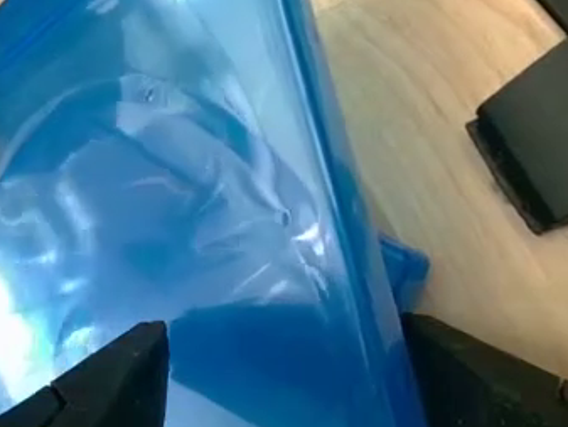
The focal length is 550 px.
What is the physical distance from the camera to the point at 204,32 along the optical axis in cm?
11.3

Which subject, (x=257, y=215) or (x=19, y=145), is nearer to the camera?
(x=257, y=215)

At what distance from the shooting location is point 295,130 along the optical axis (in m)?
0.101

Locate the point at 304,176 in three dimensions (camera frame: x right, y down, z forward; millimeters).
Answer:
(3, -7, 100)

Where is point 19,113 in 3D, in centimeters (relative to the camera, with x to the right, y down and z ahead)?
(-7.3, -2.8, 14.5)

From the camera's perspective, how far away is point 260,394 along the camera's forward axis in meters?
0.107

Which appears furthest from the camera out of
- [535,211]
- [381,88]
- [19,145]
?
[19,145]

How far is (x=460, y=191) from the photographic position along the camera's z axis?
0.353ft

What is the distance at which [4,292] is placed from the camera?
5.90 inches

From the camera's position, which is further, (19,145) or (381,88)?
(19,145)

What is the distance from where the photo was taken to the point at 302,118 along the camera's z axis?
0.100 m

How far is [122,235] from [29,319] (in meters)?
0.045

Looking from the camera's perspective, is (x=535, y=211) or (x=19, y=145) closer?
(x=535, y=211)

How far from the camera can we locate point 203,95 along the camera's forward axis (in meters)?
0.113

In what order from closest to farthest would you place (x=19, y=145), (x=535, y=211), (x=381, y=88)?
1. (x=535, y=211)
2. (x=381, y=88)
3. (x=19, y=145)

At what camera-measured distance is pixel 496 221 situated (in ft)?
0.339

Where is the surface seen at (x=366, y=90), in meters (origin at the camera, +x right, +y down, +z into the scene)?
(0.017, -0.027, 0.122)

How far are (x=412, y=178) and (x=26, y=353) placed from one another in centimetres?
11.2

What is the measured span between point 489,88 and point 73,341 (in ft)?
0.362

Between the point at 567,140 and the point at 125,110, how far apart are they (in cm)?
8.8

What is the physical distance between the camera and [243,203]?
0.107m

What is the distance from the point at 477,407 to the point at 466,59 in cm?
6.5

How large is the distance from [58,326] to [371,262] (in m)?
0.088
